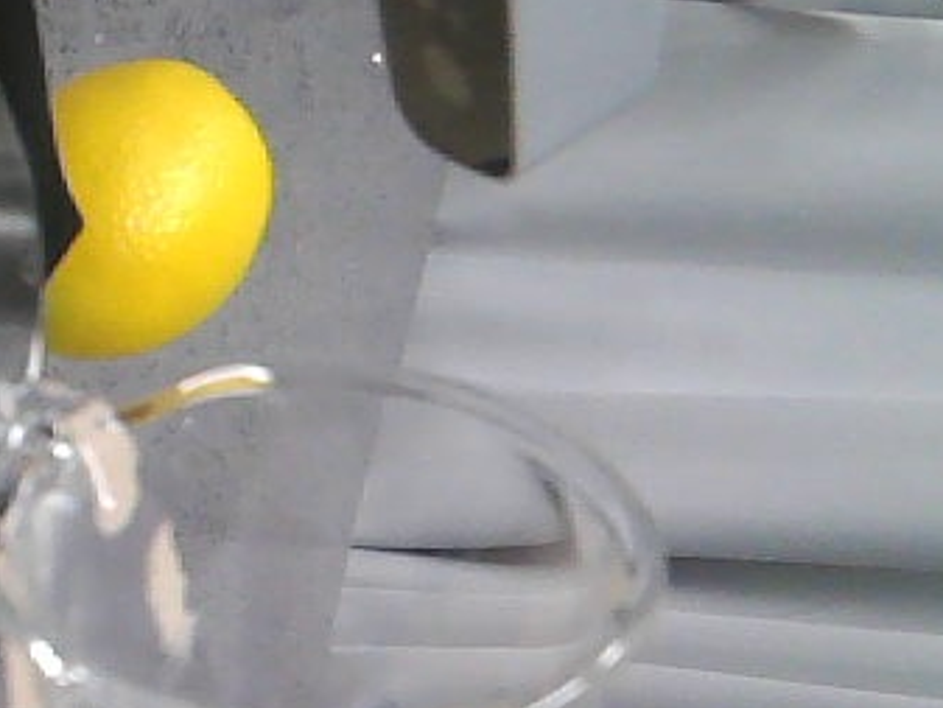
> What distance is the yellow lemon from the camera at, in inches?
12.5 in
